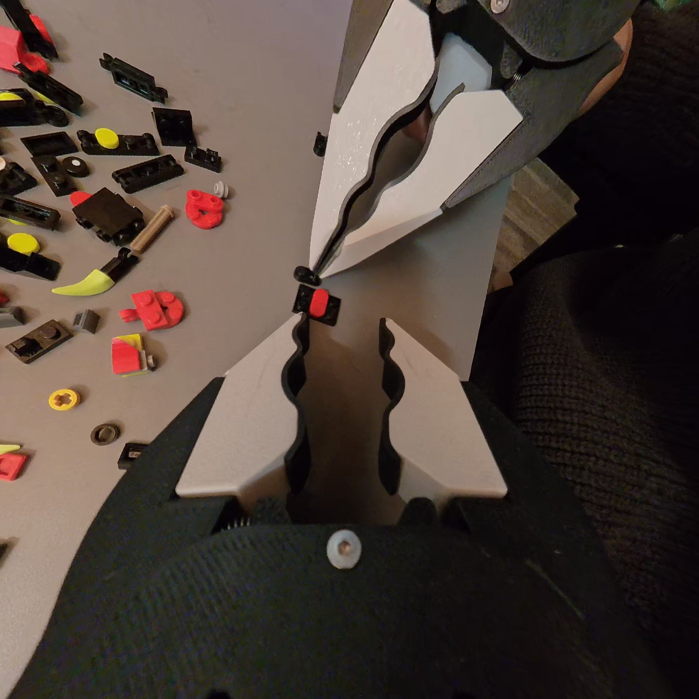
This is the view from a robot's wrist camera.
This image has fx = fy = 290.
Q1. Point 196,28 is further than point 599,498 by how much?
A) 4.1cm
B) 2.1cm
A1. A

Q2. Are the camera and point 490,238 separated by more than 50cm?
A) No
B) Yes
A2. A

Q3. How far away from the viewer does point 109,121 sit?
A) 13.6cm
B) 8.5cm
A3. A

